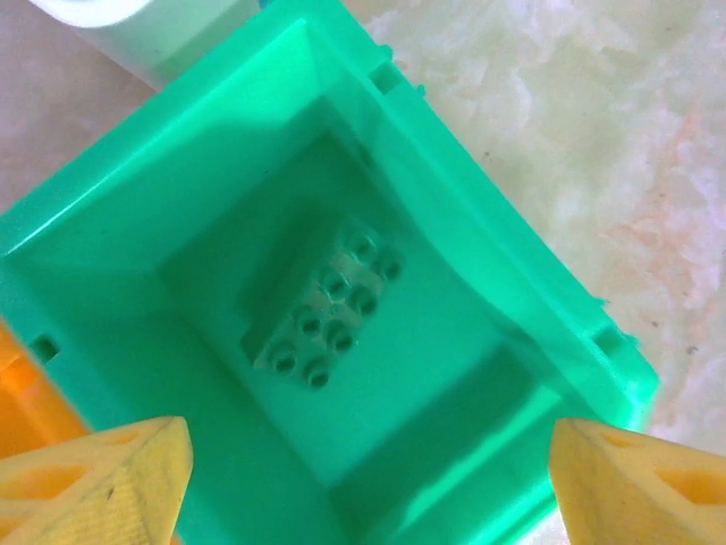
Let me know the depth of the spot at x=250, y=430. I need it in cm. 16
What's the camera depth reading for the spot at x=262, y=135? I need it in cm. 15
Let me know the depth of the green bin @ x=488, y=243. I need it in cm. 12
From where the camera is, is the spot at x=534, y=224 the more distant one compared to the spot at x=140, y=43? Yes
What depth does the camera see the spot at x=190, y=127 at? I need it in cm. 12
